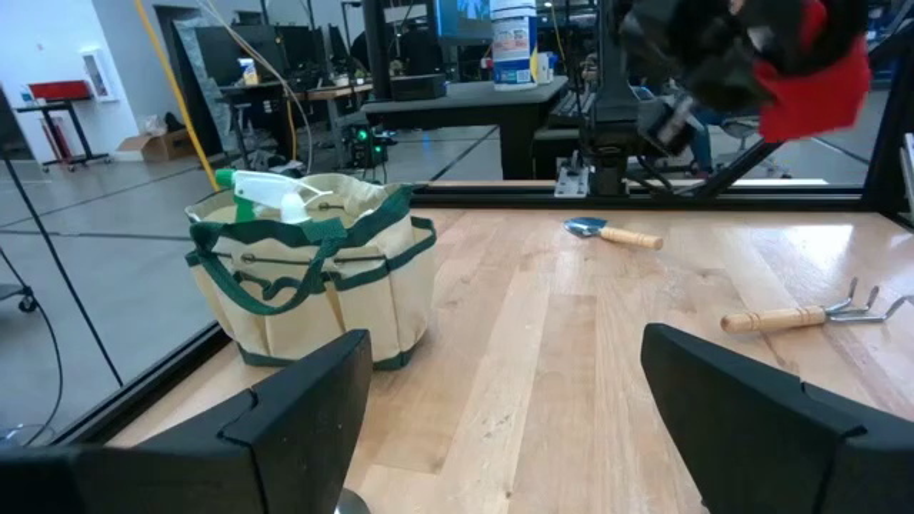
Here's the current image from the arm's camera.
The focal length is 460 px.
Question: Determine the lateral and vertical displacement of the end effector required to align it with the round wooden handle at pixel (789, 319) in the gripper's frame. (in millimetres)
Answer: Right by 271 millimeters; down by 125 millimeters.

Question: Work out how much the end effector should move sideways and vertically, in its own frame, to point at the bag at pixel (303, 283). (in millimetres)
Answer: Left by 118 millimeters; down by 66 millimeters.

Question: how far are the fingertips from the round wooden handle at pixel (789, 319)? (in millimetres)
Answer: 395 millimeters.

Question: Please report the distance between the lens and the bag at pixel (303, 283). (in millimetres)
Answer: 314 millimeters.

